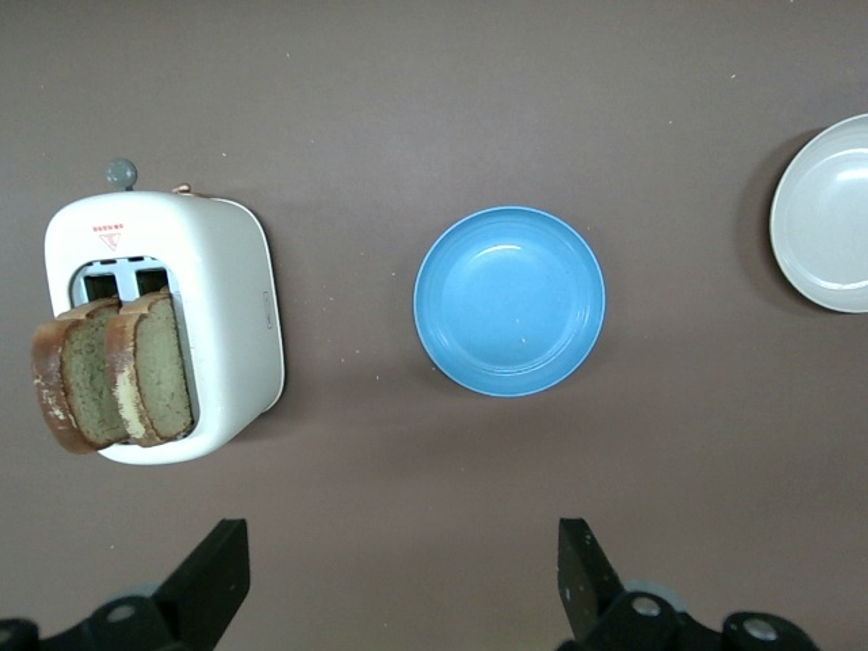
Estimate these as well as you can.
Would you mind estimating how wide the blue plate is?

Approximately 19.9 cm.

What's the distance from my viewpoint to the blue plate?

About 56.1 cm.

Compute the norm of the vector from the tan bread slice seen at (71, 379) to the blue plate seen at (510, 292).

About 39.4 cm apart.

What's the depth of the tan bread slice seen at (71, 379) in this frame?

About 35.6 cm from the camera.

